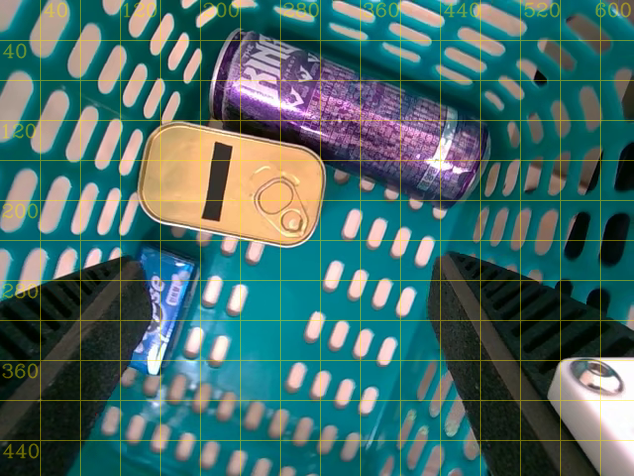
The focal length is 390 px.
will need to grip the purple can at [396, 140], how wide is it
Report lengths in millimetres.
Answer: 51 mm.
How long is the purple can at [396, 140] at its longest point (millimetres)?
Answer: 151 mm.
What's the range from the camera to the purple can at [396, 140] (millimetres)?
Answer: 207 mm.
